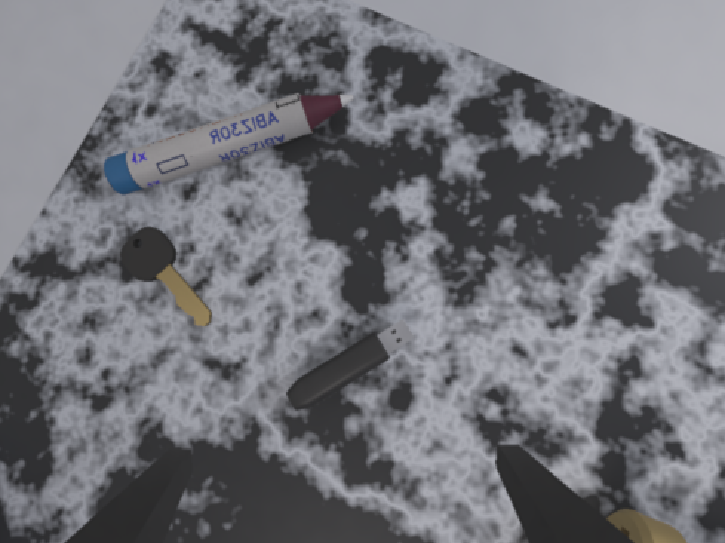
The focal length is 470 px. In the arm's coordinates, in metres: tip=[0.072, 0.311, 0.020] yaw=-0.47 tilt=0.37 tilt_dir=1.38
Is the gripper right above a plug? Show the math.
Plug: pixel (347, 367)
Where the gripper would land: (368, 392)
Error right in the picture ~ -0.007 m
Error up in the picture ~ 0.011 m
Picture right, in the arm's axes = (cos(yaw), sin(yaw)) = (cos(-0.47), sin(-0.47)) = (0.892, -0.453)
Picture up, in the arm's axes = (-sin(yaw), cos(yaw)) = (0.453, 0.892)
Move = error right * picture right + error up * picture up = -0.007 * (0.892, -0.453) + 0.011 * (0.453, 0.892) = (-0.001, 0.013) m
Goal = tip + move = (0.072, 0.311) + (-0.001, 0.013) = (0.071, 0.324) m
Distance to move = sqrt((-0.001)**2 + 0.013**2) = 0.013 m
Lined up (within 0.02 m)? 0.013 < 0.02, so yes
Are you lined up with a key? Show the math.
Key: pixel (162, 267)
Where the gripper would land: (368, 392)
Error right in the picture ~ -0.085 m
Error up in the picture ~ 0.051 m
Picture right, in the arm's axes = (cos(yaw), sin(yaw)) = (cos(-0.47), sin(-0.47)) = (0.892, -0.453)
Picture up, in the arm's axes = (-sin(yaw), cos(yaw)) = (0.453, 0.892)
Move = error right * picture right + error up * picture up = -0.085 * (0.892, -0.453) + 0.051 * (0.453, 0.892) = (-0.053, 0.084) m
Goal = tip + move = (0.072, 0.311) + (-0.053, 0.084) = (0.019, 0.395) m
Distance to move = sqrt((-0.053)**2 + 0.084**2) = 0.099 m
Lined up (within 0.02 m)? 0.099 >= 0.02, so no
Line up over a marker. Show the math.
Marker: pixel (220, 141)
Where the gripper would land: (368, 392)
Error right in the picture ~ -0.057 m
Error up in the picture ~ 0.100 m
Picture right, in the arm's axes = (cos(yaw), sin(yaw)) = (cos(-0.47), sin(-0.47)) = (0.892, -0.453)
Picture up, in the arm's axes = (-sin(yaw), cos(yaw)) = (0.453, 0.892)
Move = error right * picture right + error up * picture up = -0.057 * (0.892, -0.453) + 0.100 * (0.453, 0.892) = (-0.006, 0.115) m
Goal = tip + move = (0.072, 0.311) + (-0.006, 0.115) = (0.066, 0.426) m
Distance to move = sqrt((-0.006)**2 + 0.115**2) = 0.115 m
Lined up already (within 0.02 m)? 0.115 >= 0.02, so no
